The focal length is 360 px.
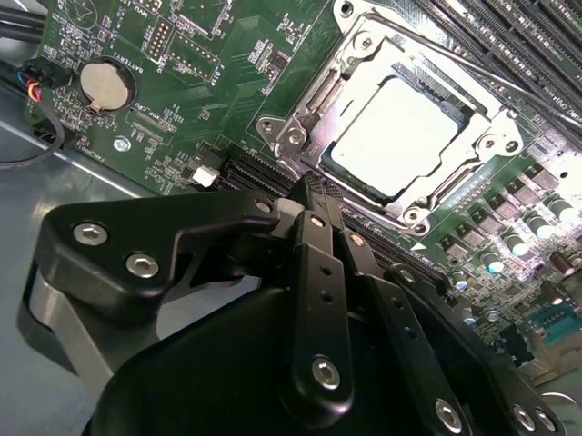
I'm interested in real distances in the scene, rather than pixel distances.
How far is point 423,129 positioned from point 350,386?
118 mm

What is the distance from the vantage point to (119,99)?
152 millimetres

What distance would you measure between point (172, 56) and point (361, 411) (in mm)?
144

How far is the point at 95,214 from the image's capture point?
7.6 cm

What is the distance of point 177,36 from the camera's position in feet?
0.469

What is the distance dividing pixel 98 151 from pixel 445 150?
16.0 centimetres

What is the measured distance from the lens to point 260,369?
0.216 ft

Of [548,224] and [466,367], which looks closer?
[466,367]

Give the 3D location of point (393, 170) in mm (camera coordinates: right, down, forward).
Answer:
(46, -21, 161)

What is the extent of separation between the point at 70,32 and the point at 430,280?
0.208m

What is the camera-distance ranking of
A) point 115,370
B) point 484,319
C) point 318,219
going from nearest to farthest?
point 115,370 → point 318,219 → point 484,319

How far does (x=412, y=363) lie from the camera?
0.073m

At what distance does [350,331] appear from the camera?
0.087 metres

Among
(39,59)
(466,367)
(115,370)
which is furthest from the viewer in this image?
(39,59)

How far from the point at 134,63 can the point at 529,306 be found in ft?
0.812

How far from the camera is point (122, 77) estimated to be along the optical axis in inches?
5.82

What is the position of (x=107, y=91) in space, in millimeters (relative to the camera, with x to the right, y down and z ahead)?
(-76, -53, 150)

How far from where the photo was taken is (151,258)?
0.073m

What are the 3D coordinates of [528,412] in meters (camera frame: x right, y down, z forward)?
(0.053, 0.044, 0.079)

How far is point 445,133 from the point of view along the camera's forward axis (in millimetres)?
150

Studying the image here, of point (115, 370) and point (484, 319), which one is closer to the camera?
point (115, 370)

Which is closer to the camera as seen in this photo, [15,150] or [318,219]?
[318,219]
